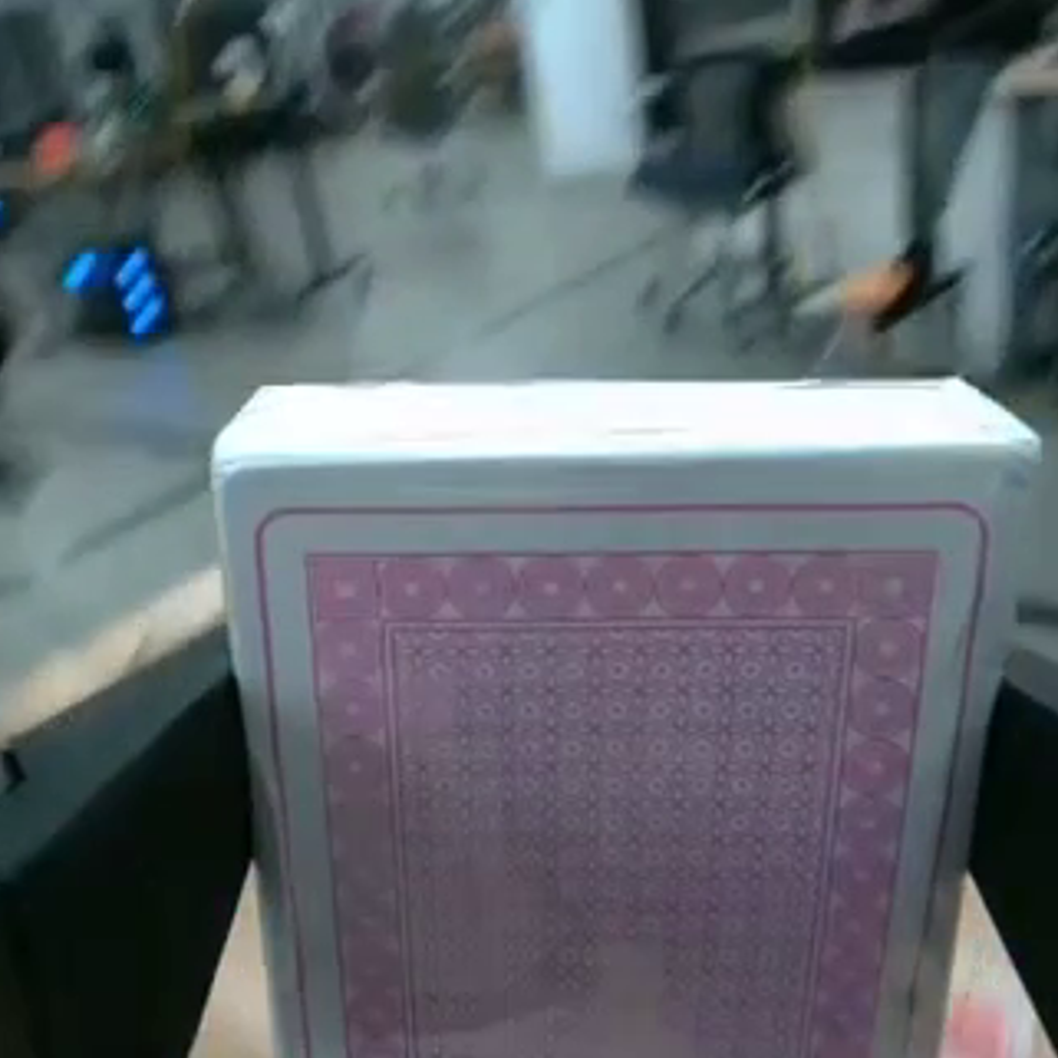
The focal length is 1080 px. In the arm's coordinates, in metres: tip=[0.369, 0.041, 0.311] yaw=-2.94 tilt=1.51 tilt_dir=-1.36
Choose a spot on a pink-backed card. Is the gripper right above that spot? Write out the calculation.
Pink-backed card: pixel (617, 621)
Where the gripper would land: (607, 667)
Offset right in the picture: about 0.002 m
Offset up in the picture: about -0.016 m, ignoring height (the point only appears above the landing spot because of the viewpoint)
Picture right, in the arm's axes = (cos(yaw), sin(yaw)) = (cos(-2.94), sin(-2.94)) = (-0.980, -0.200)
Picture up, in the arm's axes = (-sin(yaw), cos(yaw)) = (0.200, -0.980)
Move = offset right * picture right + offset up * picture up = 0.002 * (-0.980, -0.200) + (-0.016) * (0.200, -0.980) = (-0.005, 0.015) m
Goal = tip + move = (0.369, 0.041) + (-0.005, 0.015) = (0.364, 0.056) m
Length of the move = sqrt((-0.005)^2 + 0.015^2) = 0.016 m
Lined up (within 0.02 m)? 0.016 < 0.02, so yes
